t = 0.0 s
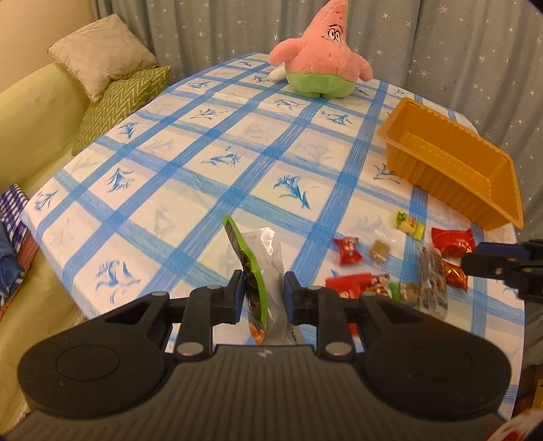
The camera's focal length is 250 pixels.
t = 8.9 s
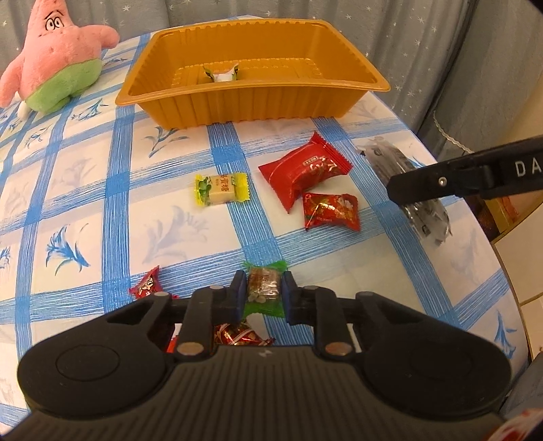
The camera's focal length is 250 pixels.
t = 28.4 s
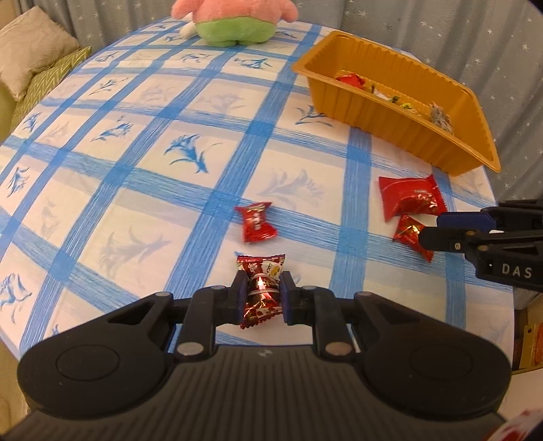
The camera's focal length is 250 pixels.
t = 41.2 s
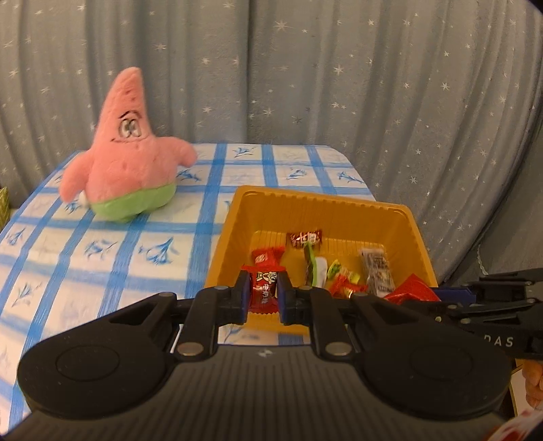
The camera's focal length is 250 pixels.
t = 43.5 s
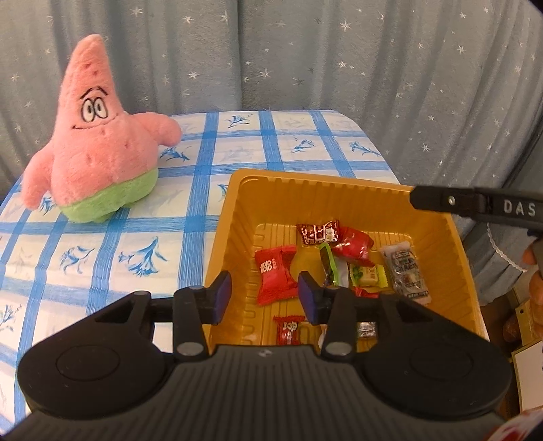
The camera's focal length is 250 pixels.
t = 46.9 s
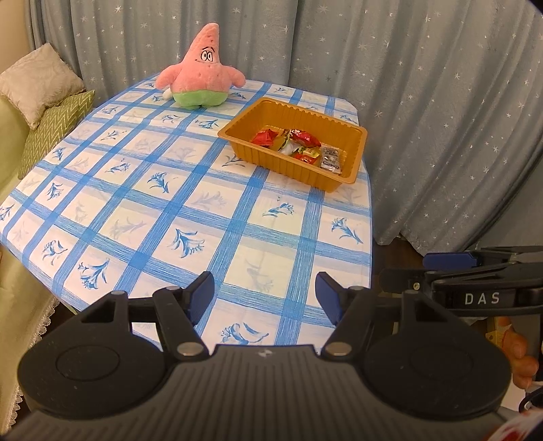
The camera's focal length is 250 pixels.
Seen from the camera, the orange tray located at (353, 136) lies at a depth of 0.55 m.
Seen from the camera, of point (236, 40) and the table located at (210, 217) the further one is point (236, 40).
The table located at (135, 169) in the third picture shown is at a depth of 0.24 m.
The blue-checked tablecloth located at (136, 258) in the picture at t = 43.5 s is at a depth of 0.28 m.
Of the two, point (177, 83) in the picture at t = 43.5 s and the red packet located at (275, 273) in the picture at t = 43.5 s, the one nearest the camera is the red packet located at (275, 273) in the picture at t = 43.5 s.
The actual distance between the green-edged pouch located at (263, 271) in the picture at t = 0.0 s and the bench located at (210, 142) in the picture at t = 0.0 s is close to 0.31 m.
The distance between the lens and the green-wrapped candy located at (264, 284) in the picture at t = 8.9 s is 0.14 m.
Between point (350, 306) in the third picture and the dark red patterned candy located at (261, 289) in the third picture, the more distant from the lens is the dark red patterned candy located at (261, 289) in the third picture.
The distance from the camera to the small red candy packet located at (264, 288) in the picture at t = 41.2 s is 0.14 m.
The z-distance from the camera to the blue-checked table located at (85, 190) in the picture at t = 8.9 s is 0.22 m.
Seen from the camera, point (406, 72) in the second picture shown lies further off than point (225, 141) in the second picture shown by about 0.65 m.
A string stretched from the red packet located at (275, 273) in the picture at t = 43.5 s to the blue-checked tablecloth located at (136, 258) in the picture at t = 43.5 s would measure 0.17 m.
